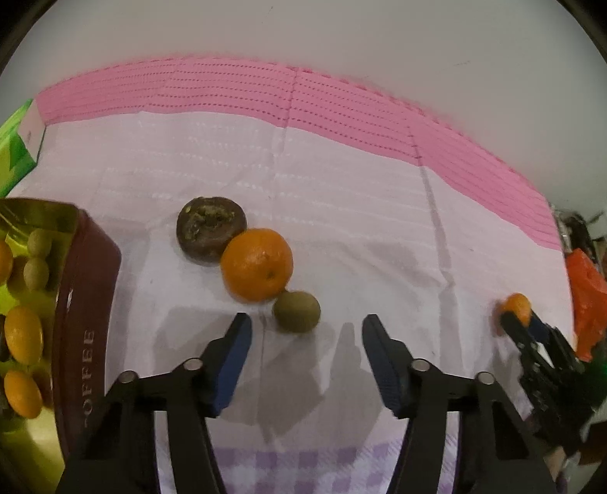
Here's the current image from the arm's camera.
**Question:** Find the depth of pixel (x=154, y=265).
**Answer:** 123 millimetres

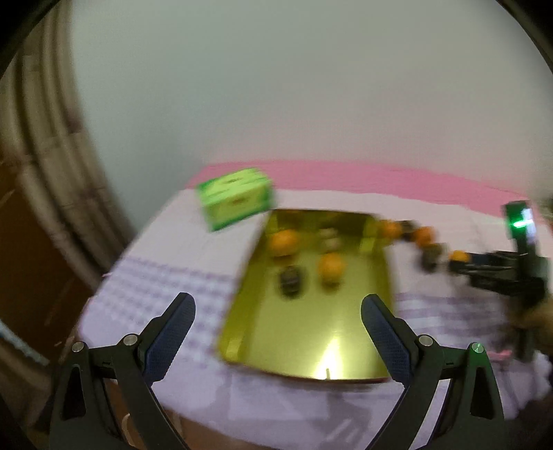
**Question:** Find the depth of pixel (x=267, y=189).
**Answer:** 384 millimetres

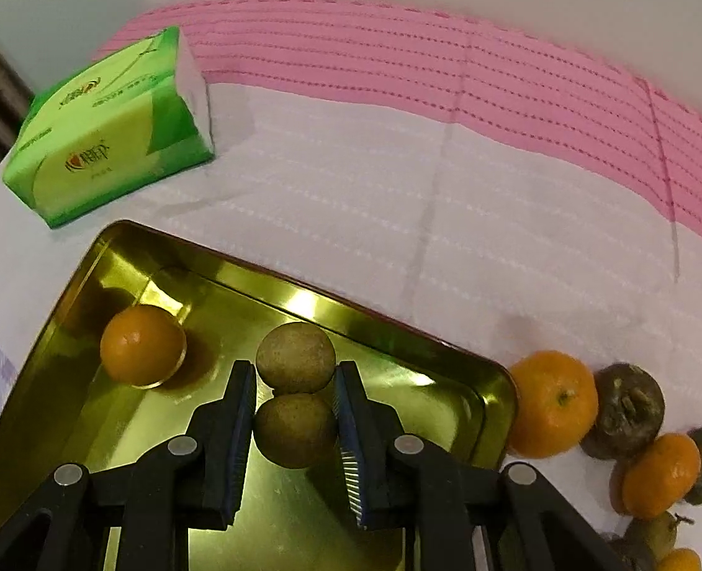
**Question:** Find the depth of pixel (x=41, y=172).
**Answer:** 163 millimetres

